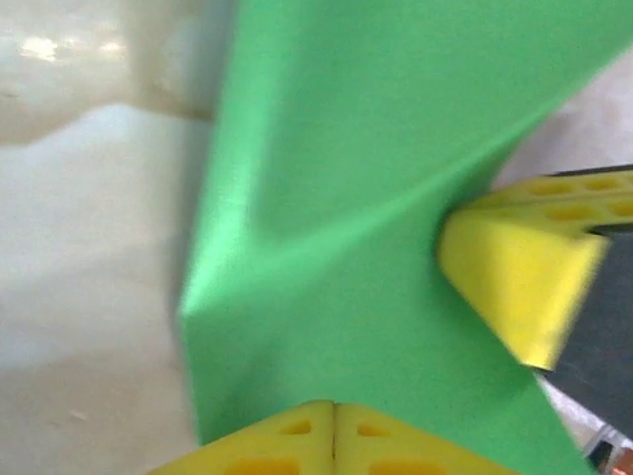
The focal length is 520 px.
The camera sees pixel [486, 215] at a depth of 12.2 centimetres.
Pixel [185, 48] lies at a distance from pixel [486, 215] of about 8.0 centimetres.
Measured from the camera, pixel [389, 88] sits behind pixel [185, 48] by 2.8 centimetres.
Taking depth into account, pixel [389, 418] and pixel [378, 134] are 5.3 centimetres apart.
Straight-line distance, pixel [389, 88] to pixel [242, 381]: 6.3 centimetres.
